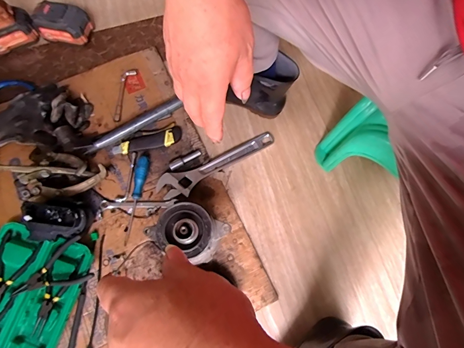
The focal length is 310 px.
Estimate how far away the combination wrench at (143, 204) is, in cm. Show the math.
Edges: (100, 204), (174, 203)
Real span across the view: about 16.1 cm
Span in pixels = sqrt((174 - 100)^2 + (204 - 203)^2) = 74 px
Depth = focal length * real span / span in pixels = 310 * 16.1 / 74 = 67.4 cm
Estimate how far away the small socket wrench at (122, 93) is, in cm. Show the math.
Edges: (133, 68), (114, 120)
Real span across the view: about 13.6 cm
Span in pixels = sqrt((133 - 114)^2 + (120 - 68)^2) = 55 px
Depth = focal length * real span / span in pixels = 310 * 13.6 / 55 = 76.7 cm
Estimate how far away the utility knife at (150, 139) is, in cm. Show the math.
Edges: (111, 153), (182, 133)
Real span across the view: about 17.0 cm
Span in pixels = sqrt((182 - 111)^2 + (153 - 133)^2) = 74 px
Depth = focal length * real span / span in pixels = 310 * 17.0 / 74 = 71.2 cm
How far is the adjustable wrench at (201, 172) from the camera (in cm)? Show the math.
Edges: (155, 189), (273, 142)
Real span across the view: about 28.9 cm
Span in pixels = sqrt((273 - 155)^2 + (189 - 142)^2) = 127 px
Depth = focal length * real span / span in pixels = 310 * 28.9 / 127 = 70.5 cm
